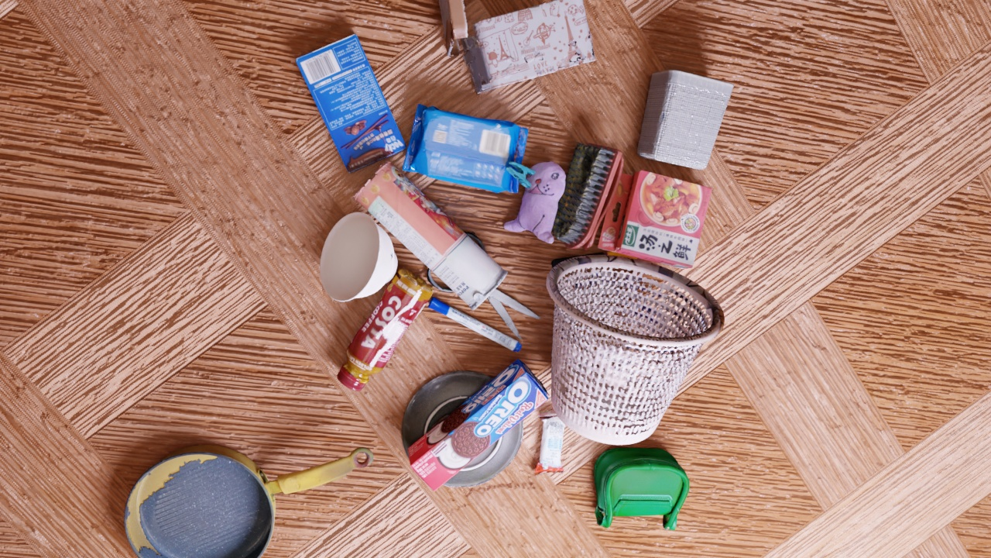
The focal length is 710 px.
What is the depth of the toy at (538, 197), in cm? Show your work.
Opposite edges: (552, 161), (529, 231)
Actual span: about 9.9 cm
Span in the image = sqrt((552 - 529)^2 + (231 - 161)^2) = 74 px
Depth = focal length * actual span / span in the image = 710 * 9.9 / 74 = 95.0 cm
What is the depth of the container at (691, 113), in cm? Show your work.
Opposite edges: (694, 74), (672, 164)
Actual span: about 12.4 cm
Span in the image = sqrt((694 - 672)^2 + (164 - 74)^2) = 93 px
Depth = focal length * actual span / span in the image = 710 * 12.4 / 93 = 94.7 cm
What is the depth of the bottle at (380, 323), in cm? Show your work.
Opposite edges: (418, 278), (344, 385)
Actual span: about 17.8 cm
Span in the image = sqrt((418 - 344)^2 + (385 - 278)^2) = 130 px
Depth = focal length * actual span / span in the image = 710 * 17.8 / 130 = 97.2 cm
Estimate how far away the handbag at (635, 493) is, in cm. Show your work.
Opposite edges: (595, 488), (689, 488)
Actual span: about 13.9 cm
Span in the image = 689 - 595 = 94 px
Depth = focal length * actual span / span in the image = 710 * 13.9 / 94 = 105.0 cm
